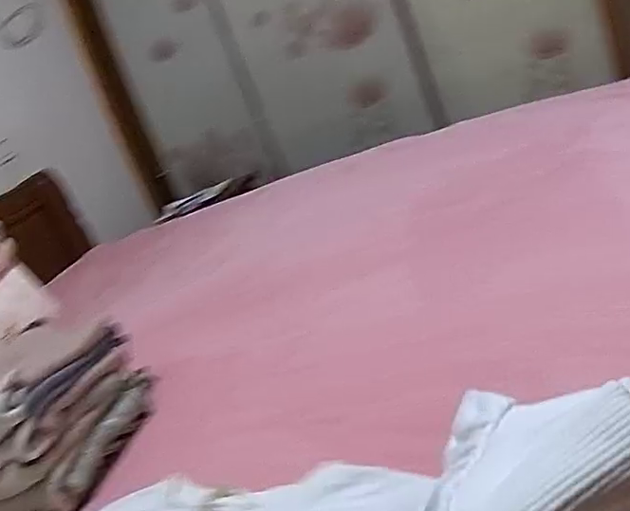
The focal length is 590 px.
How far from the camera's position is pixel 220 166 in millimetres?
2629

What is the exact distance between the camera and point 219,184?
96.36 inches

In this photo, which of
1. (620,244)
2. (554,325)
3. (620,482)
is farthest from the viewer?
(620,244)

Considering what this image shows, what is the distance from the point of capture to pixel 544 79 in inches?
78.58

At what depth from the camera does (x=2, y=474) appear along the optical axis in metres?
0.594

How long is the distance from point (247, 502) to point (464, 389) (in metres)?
0.205

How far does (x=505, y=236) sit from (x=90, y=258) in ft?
5.519

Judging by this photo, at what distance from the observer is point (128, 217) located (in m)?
2.614

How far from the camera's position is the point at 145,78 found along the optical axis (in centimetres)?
255.7

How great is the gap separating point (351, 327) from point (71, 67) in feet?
7.768

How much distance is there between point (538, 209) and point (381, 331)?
29.4 cm

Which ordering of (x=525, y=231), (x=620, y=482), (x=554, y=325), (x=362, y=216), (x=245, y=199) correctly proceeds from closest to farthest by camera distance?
(x=620, y=482)
(x=554, y=325)
(x=525, y=231)
(x=362, y=216)
(x=245, y=199)

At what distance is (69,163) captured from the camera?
2.353 meters

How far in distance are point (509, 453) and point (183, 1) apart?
2578 millimetres

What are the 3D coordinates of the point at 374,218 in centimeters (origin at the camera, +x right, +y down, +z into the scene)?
(10.1, -6.4, 101.3)

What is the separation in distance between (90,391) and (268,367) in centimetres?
22.9

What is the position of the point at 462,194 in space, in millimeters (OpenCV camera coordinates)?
(236, -103, 932)

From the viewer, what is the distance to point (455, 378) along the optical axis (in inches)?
18.75

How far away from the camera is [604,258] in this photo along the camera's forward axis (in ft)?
1.785

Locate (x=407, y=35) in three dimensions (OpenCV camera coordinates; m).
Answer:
(0.297, -0.852, 2.104)

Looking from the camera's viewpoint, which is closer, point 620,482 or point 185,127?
point 620,482

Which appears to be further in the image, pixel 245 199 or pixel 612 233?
pixel 245 199

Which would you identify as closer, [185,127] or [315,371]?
[315,371]
